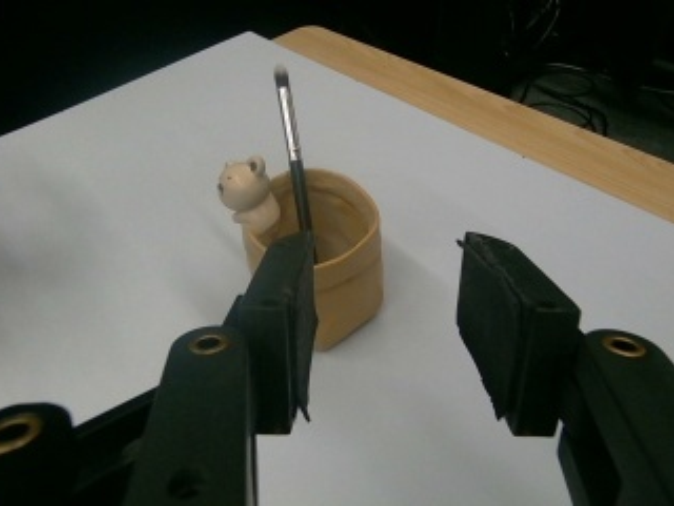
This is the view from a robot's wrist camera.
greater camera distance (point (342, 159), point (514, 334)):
Point (342, 159).
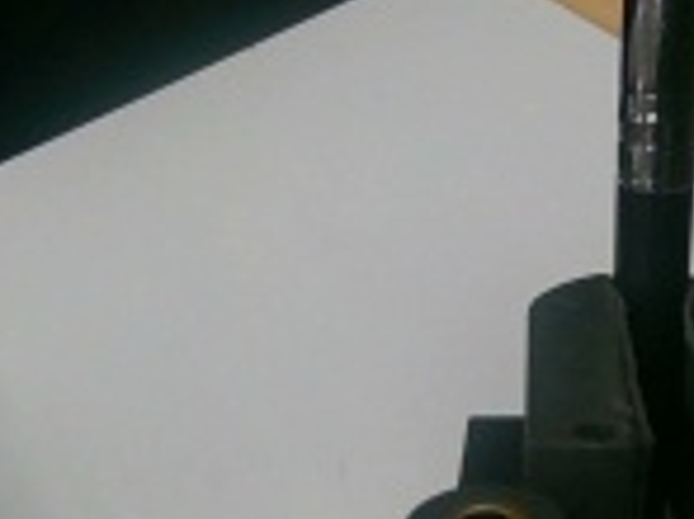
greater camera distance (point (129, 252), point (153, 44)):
Point (153, 44).
